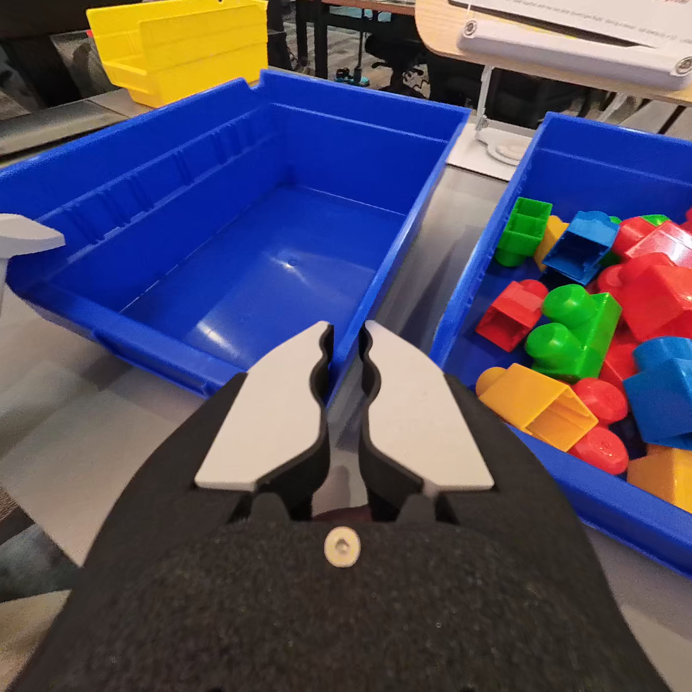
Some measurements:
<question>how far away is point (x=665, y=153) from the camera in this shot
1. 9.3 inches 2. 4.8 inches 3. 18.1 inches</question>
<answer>1</answer>
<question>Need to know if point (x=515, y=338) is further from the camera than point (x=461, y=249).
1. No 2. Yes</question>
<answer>1</answer>
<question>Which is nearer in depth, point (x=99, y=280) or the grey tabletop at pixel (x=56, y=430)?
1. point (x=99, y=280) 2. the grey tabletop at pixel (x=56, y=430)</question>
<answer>2</answer>
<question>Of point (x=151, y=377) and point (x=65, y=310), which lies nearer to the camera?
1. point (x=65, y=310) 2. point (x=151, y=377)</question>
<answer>1</answer>
